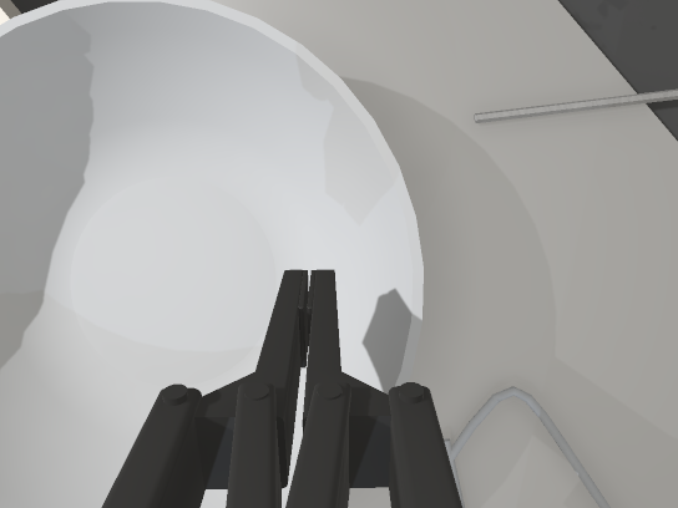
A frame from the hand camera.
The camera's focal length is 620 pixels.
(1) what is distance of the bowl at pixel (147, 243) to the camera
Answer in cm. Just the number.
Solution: 21.5
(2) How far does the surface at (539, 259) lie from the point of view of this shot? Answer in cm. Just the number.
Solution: 20.9
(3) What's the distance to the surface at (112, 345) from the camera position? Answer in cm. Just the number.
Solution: 21.6
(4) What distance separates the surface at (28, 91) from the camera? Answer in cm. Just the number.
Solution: 19.7
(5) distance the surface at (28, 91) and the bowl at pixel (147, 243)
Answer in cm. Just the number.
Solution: 6.0
